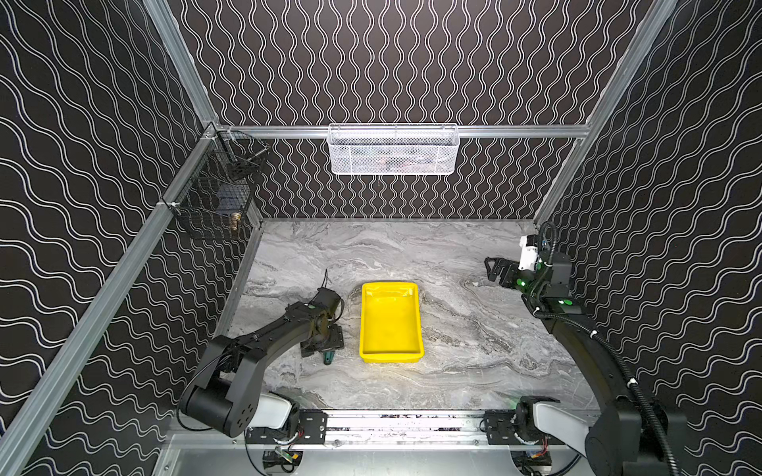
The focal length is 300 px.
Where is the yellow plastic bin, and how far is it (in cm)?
(391, 327), 92.7 cm
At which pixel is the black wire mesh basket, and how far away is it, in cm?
(218, 194), 92.5 cm
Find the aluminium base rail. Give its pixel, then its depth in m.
(347, 430), 0.771 m
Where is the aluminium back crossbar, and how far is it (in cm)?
(224, 132), 92.8 cm
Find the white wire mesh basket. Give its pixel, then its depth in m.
(393, 149), 0.616 m
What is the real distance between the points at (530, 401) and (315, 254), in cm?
81.2
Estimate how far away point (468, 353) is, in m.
0.889
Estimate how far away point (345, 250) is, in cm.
113.1
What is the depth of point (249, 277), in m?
1.052
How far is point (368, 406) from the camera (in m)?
0.798
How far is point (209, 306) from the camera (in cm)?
93.2
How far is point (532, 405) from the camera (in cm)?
65.9
